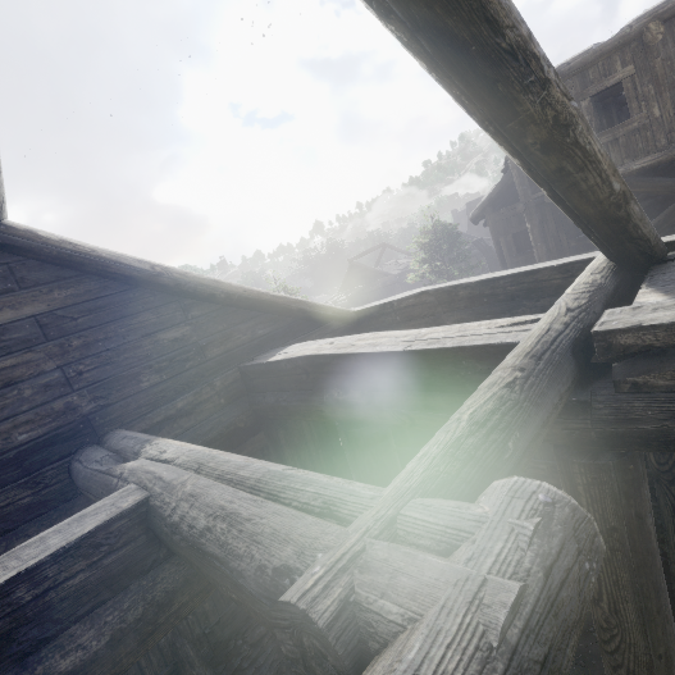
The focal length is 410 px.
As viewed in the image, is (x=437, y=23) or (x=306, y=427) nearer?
(x=437, y=23)

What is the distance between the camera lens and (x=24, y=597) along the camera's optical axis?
2096 mm

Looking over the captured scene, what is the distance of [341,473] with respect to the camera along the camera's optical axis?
7235 millimetres

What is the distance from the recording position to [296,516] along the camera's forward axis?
1.63 meters

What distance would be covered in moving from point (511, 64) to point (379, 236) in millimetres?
59158

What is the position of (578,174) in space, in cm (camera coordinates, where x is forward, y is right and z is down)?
(256, 156, -105)

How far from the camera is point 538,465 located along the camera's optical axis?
6.01 m

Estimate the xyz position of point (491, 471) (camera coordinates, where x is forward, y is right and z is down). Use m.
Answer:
(1.67, 0.64, 0.56)

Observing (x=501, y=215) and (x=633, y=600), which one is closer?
(x=633, y=600)

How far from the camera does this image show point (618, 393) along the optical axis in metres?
2.42

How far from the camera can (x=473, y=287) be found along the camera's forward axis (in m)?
5.52

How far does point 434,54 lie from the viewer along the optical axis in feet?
6.05

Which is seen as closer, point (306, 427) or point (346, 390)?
point (346, 390)

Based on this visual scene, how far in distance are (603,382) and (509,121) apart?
167 cm

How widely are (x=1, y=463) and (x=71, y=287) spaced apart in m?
1.91

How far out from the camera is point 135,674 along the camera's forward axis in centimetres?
481

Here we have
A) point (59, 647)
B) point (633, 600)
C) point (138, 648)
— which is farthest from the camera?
point (633, 600)

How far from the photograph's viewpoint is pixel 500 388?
6.81ft

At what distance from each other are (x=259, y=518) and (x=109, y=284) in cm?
433

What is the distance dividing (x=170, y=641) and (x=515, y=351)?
539 cm

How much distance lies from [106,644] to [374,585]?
1953mm

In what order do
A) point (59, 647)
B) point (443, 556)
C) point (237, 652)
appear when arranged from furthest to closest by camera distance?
point (237, 652), point (59, 647), point (443, 556)

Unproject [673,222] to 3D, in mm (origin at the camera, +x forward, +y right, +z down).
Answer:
(10717, 9186, -3148)
